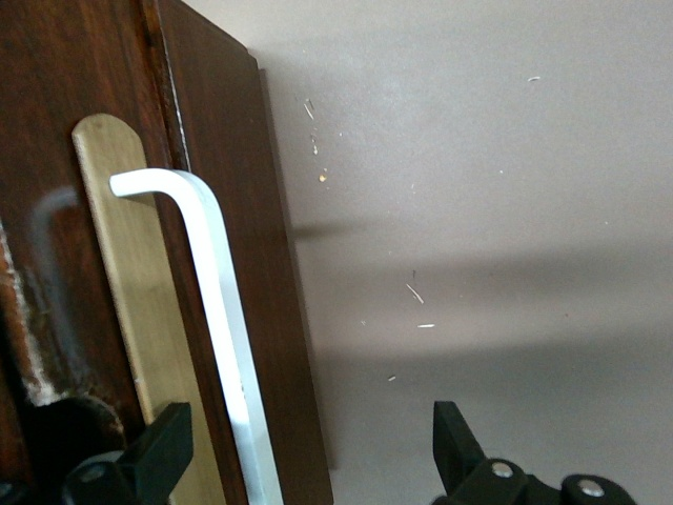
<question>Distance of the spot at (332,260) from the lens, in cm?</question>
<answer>I'd estimate 28.5cm.</answer>
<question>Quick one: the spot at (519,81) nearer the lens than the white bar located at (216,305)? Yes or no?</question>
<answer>no</answer>
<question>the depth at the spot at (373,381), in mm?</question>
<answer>It's about 295mm away.</answer>
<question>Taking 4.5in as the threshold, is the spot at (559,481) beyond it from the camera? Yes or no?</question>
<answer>yes</answer>
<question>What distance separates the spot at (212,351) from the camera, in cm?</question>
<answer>Estimated at 16.5cm.</answer>
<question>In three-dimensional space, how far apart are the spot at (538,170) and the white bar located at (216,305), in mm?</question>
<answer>Approximately 207mm.</answer>
